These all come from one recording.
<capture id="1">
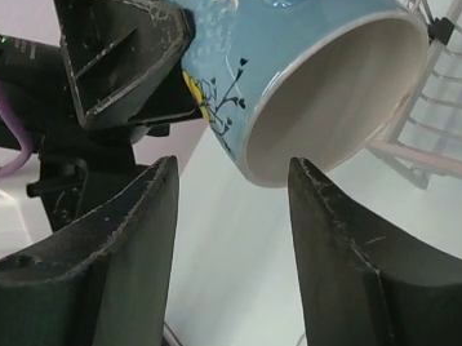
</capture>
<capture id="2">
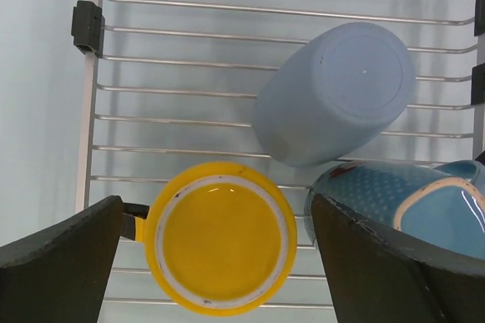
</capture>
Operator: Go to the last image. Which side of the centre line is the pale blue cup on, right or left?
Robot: Right
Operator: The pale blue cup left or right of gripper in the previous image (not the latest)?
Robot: Right
